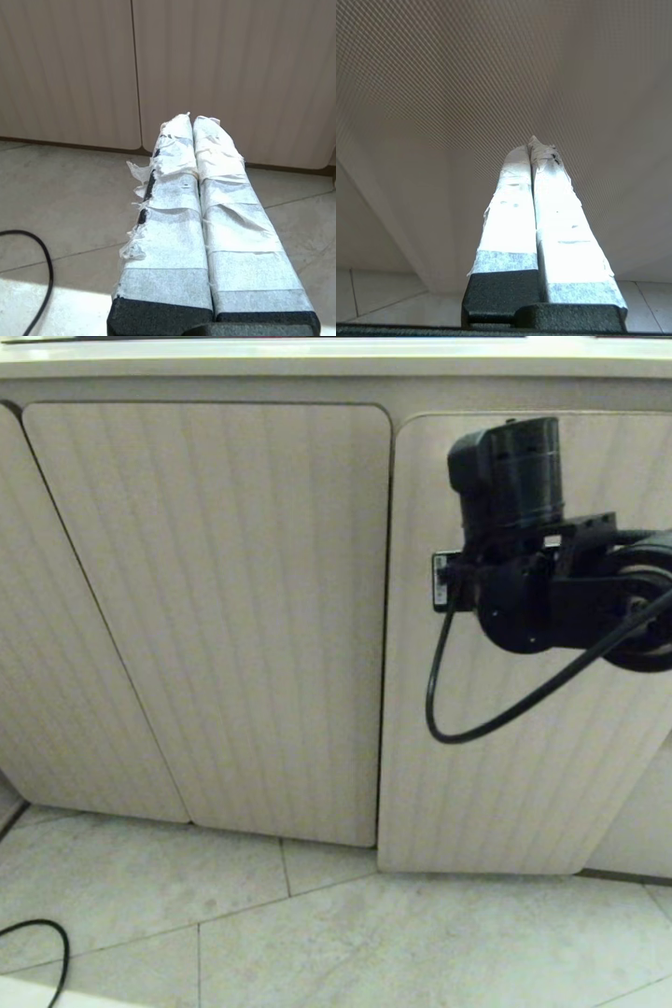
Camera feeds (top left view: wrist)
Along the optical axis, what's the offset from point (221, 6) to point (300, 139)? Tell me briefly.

8.5 inches behind.

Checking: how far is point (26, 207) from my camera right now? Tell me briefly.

Estimated at 36.0 inches.

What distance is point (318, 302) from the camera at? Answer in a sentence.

I'd estimate 30.8 inches.

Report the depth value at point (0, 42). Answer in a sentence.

I'd say 29.8 inches.

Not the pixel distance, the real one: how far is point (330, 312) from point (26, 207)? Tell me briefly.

Straight line: 26.7 inches.

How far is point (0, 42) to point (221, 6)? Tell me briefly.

Around 16.9 inches.

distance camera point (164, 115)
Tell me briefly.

33.7 inches or so.

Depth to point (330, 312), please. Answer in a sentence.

I'd say 30.2 inches.

